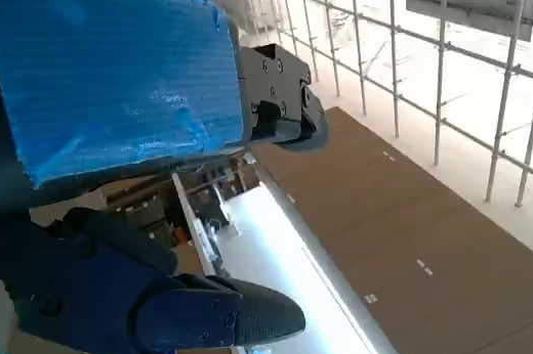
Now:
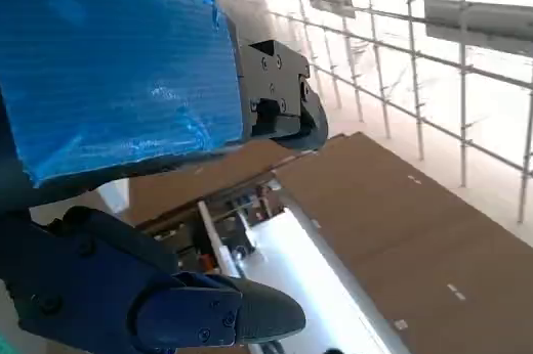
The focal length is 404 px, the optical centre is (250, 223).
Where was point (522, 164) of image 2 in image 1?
[493, 144]
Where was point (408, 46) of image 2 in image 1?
[388, 20]
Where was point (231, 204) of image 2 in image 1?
[205, 176]
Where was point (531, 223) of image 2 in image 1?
[498, 202]
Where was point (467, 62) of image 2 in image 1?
[446, 39]
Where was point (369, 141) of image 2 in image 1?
[346, 117]
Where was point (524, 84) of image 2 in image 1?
[499, 63]
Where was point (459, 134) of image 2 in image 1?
[434, 112]
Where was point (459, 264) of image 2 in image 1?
[429, 240]
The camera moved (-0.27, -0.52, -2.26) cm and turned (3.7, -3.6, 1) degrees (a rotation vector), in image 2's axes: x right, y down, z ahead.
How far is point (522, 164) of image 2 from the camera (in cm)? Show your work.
In image 1: (493, 144)
Lens distortion: small
Corrected for the turn = (493, 144) rotated by (-3.7, 3.6, -1) degrees = (525, 164)
Parallax in x = 525 − 522 = 3 px, too small to triangulate
Estimated depth ≈ 290.8 cm
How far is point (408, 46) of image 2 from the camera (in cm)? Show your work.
In image 1: (388, 20)
Lens distortion: small
Corrected for the turn = (388, 20) rotated by (-3.7, 3.6, -1) degrees = (409, 45)
Parallax in x = 409 − 408 = 1 px, too small to triangulate
Estimated depth ≈ 356.8 cm
